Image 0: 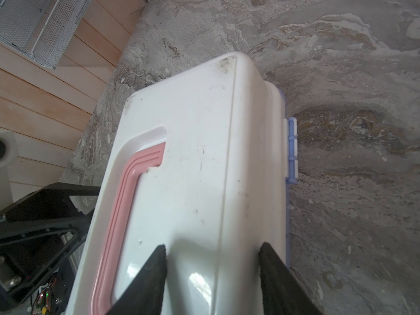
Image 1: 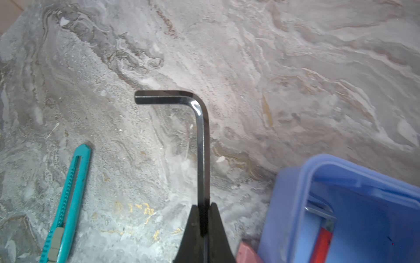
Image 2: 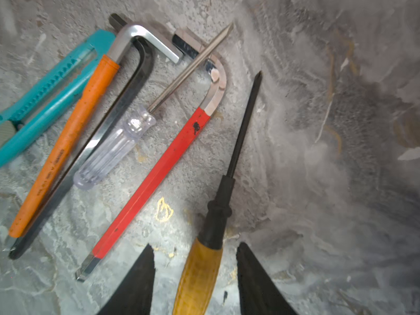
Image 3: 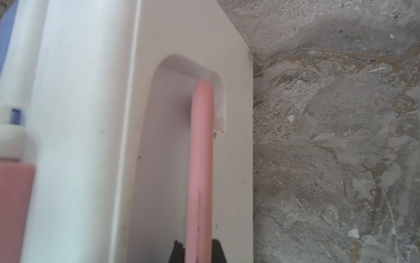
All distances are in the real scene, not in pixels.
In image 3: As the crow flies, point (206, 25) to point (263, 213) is 143 mm.
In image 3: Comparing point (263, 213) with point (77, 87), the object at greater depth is point (263, 213).
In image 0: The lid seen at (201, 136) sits 108 mm from the camera.
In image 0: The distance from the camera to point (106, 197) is 148 mm.
